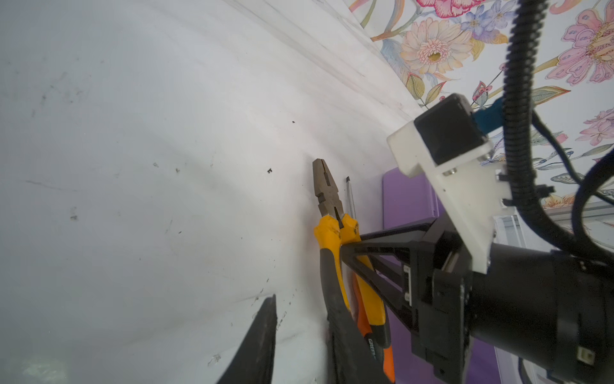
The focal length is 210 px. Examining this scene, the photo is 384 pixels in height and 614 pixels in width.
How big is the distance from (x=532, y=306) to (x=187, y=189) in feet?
0.69

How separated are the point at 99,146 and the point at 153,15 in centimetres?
11.6

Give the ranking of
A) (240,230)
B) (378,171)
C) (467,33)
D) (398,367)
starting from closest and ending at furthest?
1. (240,230)
2. (398,367)
3. (378,171)
4. (467,33)

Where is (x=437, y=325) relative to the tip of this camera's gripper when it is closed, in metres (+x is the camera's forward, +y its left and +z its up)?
(0.027, -0.076, -0.022)

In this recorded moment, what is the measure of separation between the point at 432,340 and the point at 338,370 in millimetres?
82

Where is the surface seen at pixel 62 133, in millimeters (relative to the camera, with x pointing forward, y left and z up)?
(124, 140, 29)

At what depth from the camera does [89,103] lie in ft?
0.44

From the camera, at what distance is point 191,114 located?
173 millimetres

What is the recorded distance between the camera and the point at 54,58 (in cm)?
13.1

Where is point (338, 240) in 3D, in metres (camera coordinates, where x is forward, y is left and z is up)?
(0.188, -0.030, -0.044)

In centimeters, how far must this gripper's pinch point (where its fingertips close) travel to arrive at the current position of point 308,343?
11.4

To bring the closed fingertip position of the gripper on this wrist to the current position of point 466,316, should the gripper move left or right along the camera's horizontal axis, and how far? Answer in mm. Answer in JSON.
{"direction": "right", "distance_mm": 90}

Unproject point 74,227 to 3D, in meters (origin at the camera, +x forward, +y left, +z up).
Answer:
(0.117, 0.125, -0.021)

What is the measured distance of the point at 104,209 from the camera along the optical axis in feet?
0.41

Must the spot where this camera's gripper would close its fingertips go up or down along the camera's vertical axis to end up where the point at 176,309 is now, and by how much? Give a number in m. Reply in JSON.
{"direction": "down", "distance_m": 0.021}

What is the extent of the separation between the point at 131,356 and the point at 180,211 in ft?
0.26

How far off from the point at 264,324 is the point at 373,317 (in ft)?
0.50

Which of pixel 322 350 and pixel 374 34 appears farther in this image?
pixel 374 34

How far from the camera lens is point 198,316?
0.14m

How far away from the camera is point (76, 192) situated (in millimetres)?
121

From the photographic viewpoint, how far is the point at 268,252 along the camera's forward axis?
181mm

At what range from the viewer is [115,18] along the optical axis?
0.16m

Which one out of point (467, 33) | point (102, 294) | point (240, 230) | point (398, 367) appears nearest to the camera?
point (102, 294)

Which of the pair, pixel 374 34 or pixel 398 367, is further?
pixel 374 34

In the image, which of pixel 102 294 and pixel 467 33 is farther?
pixel 467 33

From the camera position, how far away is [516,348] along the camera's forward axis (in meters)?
0.11

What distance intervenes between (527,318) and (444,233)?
0.05 m
